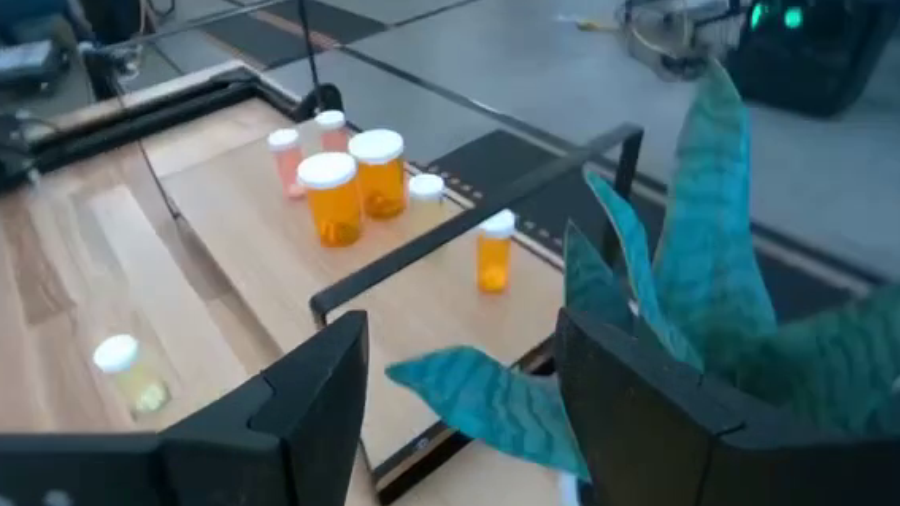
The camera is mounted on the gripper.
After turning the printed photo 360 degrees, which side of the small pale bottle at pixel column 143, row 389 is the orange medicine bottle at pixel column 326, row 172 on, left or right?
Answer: right
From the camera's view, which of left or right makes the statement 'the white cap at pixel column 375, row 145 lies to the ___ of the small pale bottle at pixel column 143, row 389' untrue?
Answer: left
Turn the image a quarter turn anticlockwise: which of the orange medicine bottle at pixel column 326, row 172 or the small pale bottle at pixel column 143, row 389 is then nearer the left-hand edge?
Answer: the orange medicine bottle
